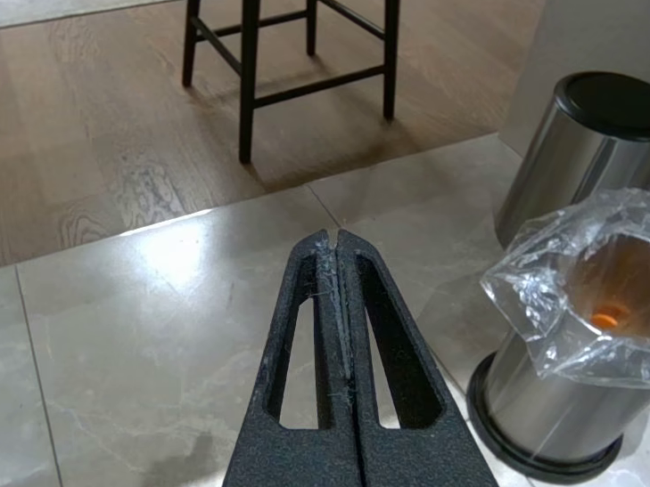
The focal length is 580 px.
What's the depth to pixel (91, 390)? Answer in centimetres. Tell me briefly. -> Looking through the camera, pixel (91, 390) is about 88.6 cm away.
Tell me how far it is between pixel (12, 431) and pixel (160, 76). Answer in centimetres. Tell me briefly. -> The distance separating pixel (12, 431) and pixel (160, 76) is roughly 109.9 cm.
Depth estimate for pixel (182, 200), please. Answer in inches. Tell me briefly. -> The camera is separated from pixel (182, 200) by 48.9 in.
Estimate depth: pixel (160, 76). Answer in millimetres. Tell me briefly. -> The depth of pixel (160, 76) is 1629 mm.
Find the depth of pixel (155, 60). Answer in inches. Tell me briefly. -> Looking through the camera, pixel (155, 60) is about 66.4 in away.
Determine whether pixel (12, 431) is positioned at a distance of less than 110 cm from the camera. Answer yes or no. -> Yes
